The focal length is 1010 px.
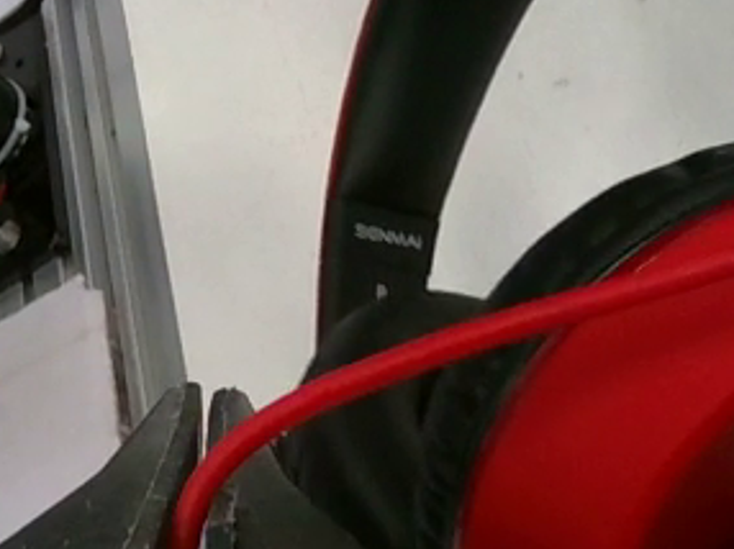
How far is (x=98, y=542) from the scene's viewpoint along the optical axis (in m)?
0.085

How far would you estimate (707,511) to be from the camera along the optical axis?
4.15 inches

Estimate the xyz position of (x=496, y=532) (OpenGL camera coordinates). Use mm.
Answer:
(14, -28, -110)

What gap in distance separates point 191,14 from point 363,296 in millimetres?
361

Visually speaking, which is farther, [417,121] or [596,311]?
[417,121]

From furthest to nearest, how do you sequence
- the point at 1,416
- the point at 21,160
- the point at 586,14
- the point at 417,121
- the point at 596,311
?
the point at 21,160 > the point at 1,416 > the point at 586,14 > the point at 417,121 > the point at 596,311

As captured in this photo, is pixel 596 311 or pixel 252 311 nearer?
pixel 596 311

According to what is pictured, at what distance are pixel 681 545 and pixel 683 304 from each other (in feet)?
0.081

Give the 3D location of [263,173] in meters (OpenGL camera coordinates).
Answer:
(-0.051, 0.049, -0.482)

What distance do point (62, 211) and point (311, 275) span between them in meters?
0.176

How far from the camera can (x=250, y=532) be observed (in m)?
0.089

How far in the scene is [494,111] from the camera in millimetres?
430

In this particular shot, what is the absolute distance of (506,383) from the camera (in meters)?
0.109

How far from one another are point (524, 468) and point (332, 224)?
139mm

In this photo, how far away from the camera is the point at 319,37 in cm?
49.8

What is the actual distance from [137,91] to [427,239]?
0.352m

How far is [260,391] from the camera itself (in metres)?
0.434

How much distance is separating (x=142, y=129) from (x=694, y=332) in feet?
1.552

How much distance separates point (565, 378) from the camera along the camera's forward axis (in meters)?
0.107

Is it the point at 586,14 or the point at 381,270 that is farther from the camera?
the point at 586,14

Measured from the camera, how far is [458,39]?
0.748 ft

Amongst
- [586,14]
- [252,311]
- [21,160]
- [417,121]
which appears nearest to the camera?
[417,121]

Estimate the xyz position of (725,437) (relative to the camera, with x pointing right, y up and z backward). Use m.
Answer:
(0.035, -0.016, -0.103)
